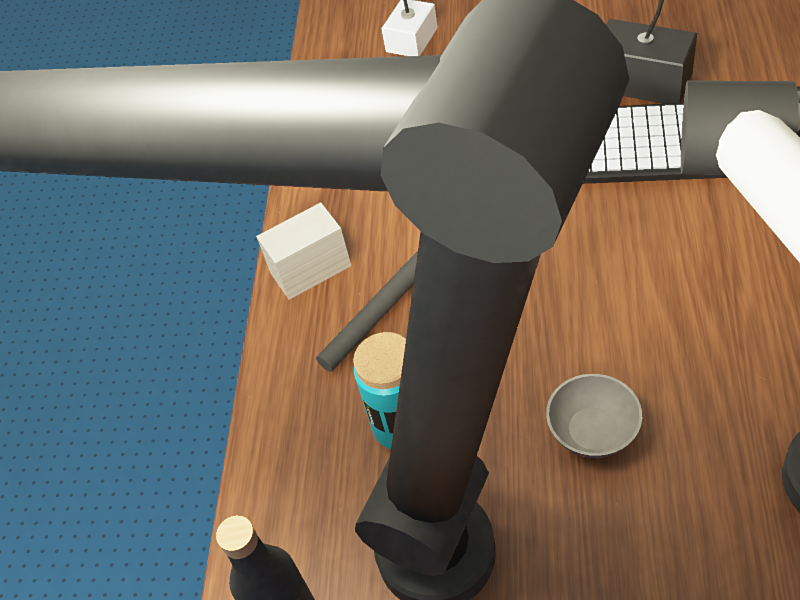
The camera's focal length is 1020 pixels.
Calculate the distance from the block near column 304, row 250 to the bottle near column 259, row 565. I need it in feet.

~1.5 ft

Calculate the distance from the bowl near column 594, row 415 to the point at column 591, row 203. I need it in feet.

~1.0 ft

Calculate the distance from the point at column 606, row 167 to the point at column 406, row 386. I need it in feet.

~2.2 ft

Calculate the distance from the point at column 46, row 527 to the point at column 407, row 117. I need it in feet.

~5.5 ft

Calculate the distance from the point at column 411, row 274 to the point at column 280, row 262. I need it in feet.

~0.5 ft

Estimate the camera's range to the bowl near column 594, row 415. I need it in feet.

~3.6 ft

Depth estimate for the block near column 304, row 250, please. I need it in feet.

~4.0 ft

